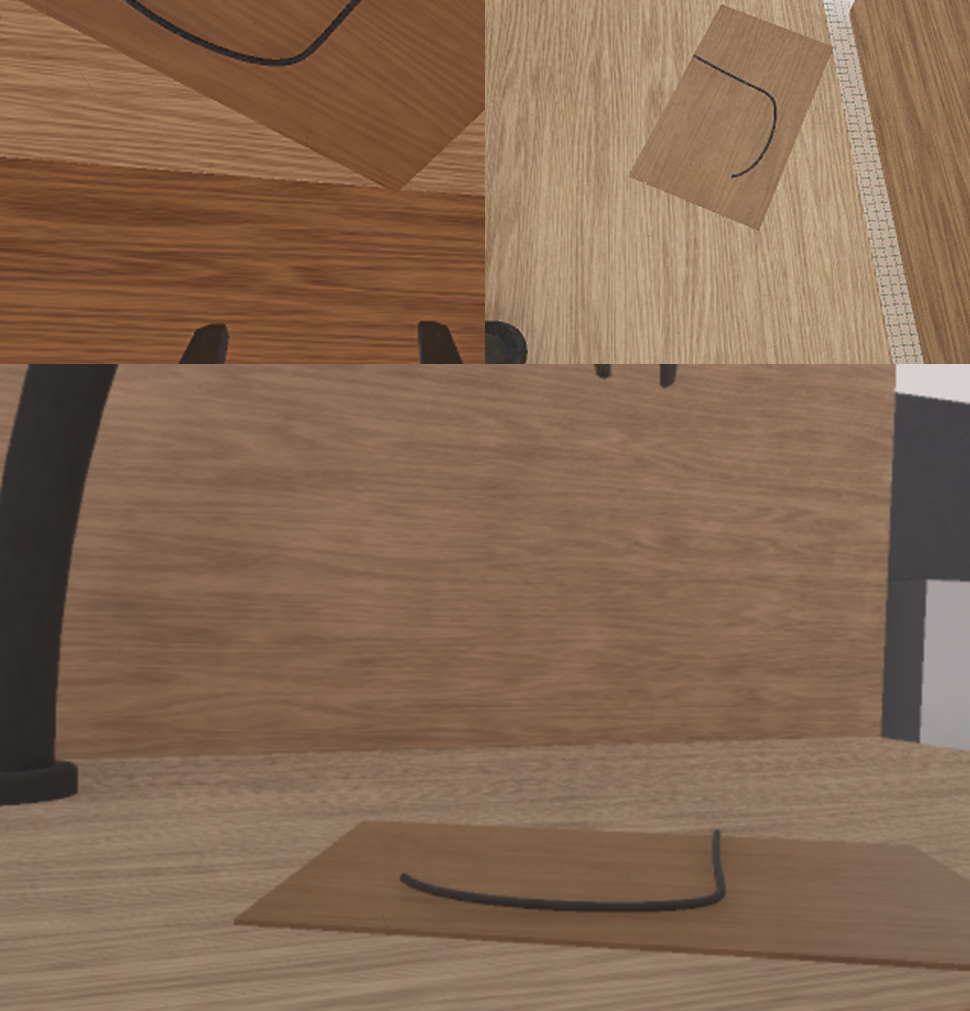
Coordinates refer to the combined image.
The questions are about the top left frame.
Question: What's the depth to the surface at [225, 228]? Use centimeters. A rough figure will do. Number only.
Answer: 89

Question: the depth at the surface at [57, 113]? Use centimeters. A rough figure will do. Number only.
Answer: 45

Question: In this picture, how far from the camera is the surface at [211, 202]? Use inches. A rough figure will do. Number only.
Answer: 36

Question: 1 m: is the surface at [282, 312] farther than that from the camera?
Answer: no

